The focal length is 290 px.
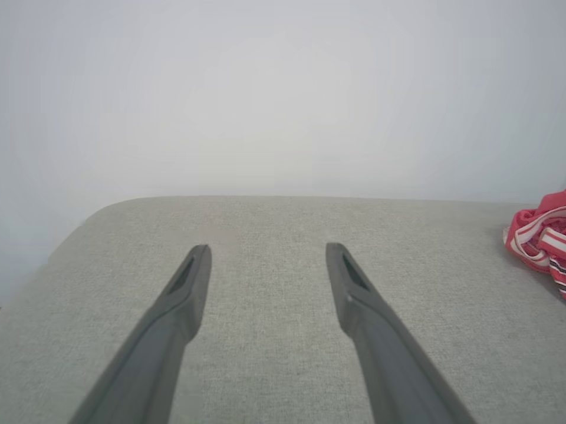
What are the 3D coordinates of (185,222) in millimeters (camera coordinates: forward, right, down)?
(408, -140, 15)

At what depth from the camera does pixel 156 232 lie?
0.389 meters

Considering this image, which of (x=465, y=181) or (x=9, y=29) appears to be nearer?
(x=9, y=29)

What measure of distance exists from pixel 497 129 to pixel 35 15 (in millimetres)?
877

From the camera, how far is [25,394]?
0.213 metres

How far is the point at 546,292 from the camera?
307 mm

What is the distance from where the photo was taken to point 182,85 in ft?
1.679

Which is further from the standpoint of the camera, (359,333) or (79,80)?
(79,80)

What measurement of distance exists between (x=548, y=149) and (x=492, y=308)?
569 millimetres

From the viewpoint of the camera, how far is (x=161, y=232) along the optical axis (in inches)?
15.30

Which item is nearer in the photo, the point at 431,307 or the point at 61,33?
the point at 431,307

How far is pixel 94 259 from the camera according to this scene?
34.9 cm

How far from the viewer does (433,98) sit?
553 mm

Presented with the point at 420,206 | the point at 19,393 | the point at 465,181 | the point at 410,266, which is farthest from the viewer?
the point at 465,181

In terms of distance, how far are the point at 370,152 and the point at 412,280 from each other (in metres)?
0.356

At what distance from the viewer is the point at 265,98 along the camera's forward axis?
53.5cm

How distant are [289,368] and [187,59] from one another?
1.634ft

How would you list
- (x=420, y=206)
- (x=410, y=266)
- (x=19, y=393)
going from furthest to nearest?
(x=420, y=206) > (x=410, y=266) > (x=19, y=393)

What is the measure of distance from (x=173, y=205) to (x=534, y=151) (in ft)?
2.500

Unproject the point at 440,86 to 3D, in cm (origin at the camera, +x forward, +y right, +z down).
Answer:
(54.2, 29.7, -23.7)

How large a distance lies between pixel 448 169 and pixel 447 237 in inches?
12.70

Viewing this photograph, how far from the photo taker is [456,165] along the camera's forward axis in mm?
637

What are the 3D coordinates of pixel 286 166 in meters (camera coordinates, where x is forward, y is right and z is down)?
(0.611, 0.005, -0.097)
